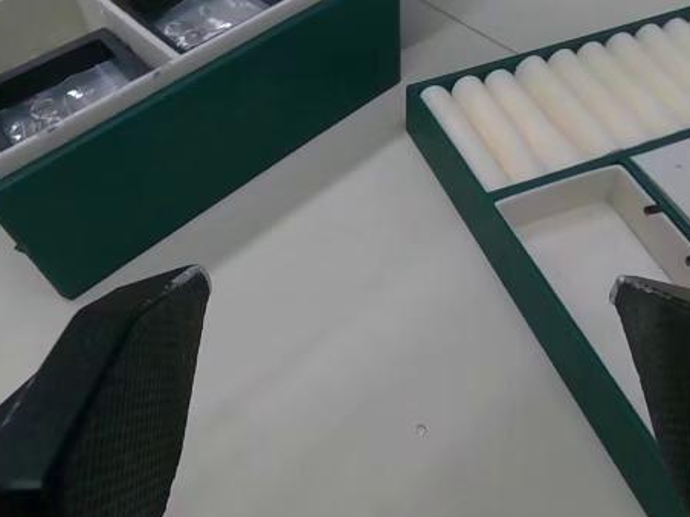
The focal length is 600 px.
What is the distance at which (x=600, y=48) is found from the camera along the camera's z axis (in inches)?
9.60

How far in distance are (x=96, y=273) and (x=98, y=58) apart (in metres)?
0.109

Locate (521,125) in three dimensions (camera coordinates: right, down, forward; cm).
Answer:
(6.8, -5.1, 22.5)

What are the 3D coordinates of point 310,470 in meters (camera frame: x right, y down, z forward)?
(-0.010, 0.062, 0.175)

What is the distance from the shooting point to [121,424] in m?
0.067

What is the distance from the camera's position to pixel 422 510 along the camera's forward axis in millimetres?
167

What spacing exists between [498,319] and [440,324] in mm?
20

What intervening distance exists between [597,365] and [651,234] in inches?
2.60

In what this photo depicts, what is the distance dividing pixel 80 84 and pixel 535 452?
0.762 ft

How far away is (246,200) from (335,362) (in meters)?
0.080

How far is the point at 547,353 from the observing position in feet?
0.624

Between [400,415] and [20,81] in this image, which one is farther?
[20,81]

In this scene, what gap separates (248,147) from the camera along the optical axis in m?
0.231

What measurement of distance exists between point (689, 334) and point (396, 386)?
0.118m

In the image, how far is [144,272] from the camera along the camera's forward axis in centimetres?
22.3

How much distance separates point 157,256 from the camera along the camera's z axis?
0.227m

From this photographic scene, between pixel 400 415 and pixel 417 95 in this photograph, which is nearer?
pixel 400 415

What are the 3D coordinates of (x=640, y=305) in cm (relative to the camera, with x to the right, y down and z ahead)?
(4.7, 0.8, 9.3)

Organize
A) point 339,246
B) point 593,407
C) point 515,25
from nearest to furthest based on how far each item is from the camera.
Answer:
1. point 593,407
2. point 339,246
3. point 515,25

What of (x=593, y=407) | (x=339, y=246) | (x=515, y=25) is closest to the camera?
(x=593, y=407)

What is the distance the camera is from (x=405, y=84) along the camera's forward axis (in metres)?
0.273

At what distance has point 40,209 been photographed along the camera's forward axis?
189 mm
